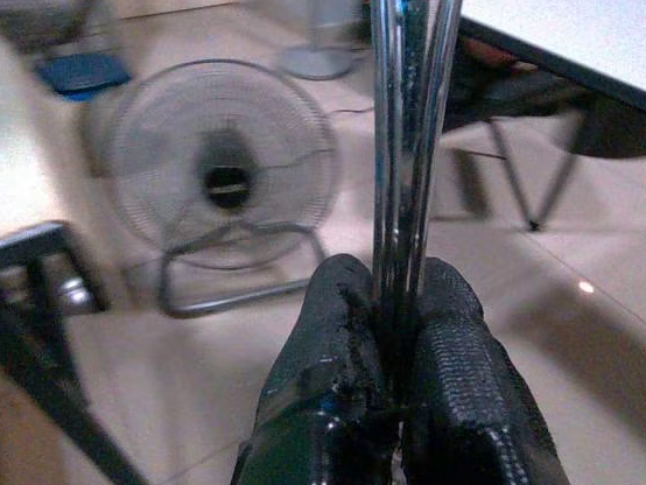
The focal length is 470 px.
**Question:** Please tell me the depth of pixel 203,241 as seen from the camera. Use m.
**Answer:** 0.966 meters

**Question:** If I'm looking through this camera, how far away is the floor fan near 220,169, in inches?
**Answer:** 34.8 inches

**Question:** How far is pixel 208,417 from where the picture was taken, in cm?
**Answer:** 86.4 centimeters

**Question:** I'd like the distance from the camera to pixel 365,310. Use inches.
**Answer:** 2.9 inches

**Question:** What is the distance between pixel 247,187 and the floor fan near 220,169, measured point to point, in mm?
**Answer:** 61 millimeters

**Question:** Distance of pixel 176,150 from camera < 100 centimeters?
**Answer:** Yes

